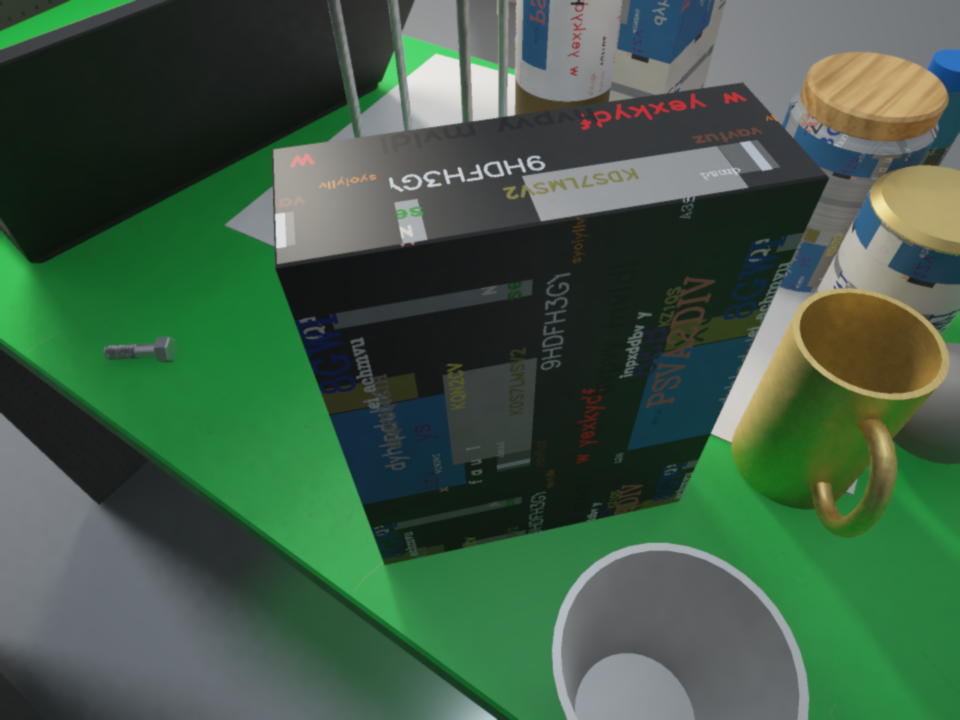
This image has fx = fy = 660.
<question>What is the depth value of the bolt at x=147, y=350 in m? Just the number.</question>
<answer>0.435</answer>
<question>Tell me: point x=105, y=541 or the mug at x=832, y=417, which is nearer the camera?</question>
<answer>mug at x=832, y=417</answer>
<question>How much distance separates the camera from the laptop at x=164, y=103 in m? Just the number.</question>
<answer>0.438</answer>
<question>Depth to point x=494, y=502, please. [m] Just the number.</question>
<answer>0.321</answer>
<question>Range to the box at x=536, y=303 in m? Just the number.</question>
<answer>0.216</answer>
